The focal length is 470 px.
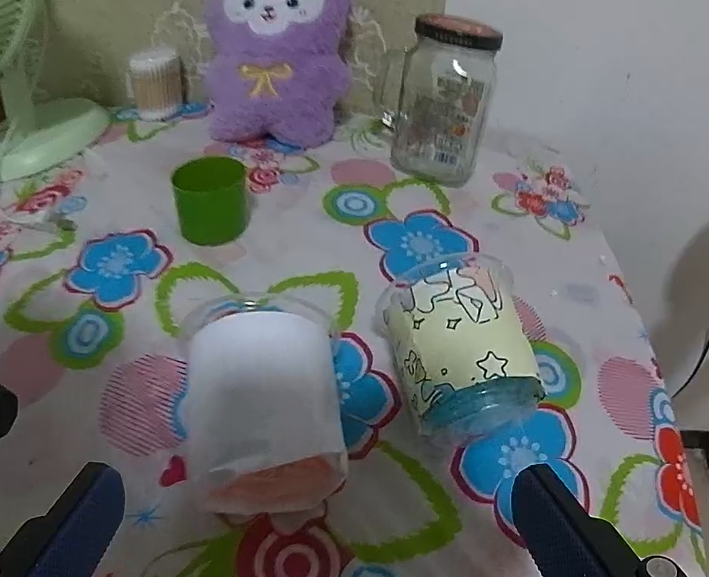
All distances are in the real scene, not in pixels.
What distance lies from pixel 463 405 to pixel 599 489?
0.11 meters

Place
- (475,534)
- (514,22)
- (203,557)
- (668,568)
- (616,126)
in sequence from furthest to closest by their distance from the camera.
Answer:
(616,126) → (514,22) → (475,534) → (203,557) → (668,568)

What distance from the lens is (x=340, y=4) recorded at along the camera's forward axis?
379 millimetres

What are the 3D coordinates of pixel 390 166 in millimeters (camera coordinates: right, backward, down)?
(35, -427, -114)

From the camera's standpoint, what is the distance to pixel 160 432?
0.21 metres

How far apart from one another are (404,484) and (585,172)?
0.50 meters

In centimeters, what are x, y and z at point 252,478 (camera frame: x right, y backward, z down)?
(-3.7, -15.9, 6.9)

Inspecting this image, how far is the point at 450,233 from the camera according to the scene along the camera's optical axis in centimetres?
35.9

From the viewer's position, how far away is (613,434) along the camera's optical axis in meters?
0.24

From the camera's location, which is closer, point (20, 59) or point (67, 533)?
point (67, 533)

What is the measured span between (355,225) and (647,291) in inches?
22.76

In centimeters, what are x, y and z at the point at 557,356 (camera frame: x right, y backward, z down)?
(13.2, -28.1, 4.1)

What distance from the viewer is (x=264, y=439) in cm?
15.7

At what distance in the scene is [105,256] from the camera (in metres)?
0.31

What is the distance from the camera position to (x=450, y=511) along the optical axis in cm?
20.2

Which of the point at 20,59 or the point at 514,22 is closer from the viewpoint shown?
the point at 20,59

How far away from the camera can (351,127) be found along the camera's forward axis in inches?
18.85

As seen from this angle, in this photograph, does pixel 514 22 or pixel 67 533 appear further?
pixel 514 22

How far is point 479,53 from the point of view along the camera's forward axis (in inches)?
12.94

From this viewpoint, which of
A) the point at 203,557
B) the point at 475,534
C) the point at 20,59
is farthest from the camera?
the point at 20,59

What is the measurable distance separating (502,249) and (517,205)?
7.6cm

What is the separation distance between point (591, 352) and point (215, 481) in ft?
0.82

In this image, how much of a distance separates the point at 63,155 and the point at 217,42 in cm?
19.4
